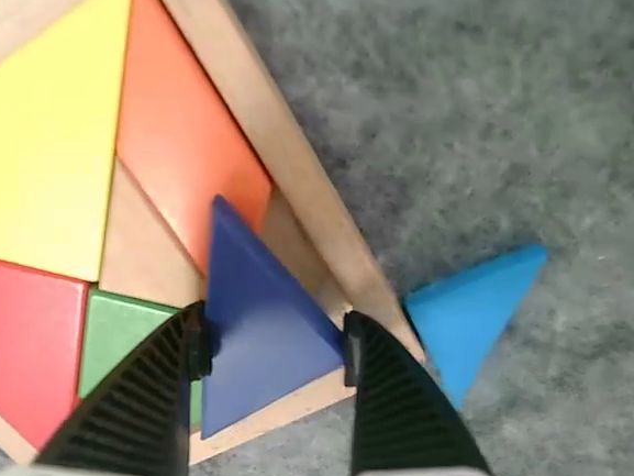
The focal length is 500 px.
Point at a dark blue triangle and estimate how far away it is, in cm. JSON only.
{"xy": [259, 310], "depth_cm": 11.2}
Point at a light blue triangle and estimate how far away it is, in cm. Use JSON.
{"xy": [474, 310], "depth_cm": 12.7}
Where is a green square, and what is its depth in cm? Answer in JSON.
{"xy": [123, 333], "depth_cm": 13.8}
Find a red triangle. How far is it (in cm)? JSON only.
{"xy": [9, 333], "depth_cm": 14.0}
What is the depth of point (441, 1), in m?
0.105
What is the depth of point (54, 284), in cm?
13.2
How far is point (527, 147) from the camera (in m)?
0.116
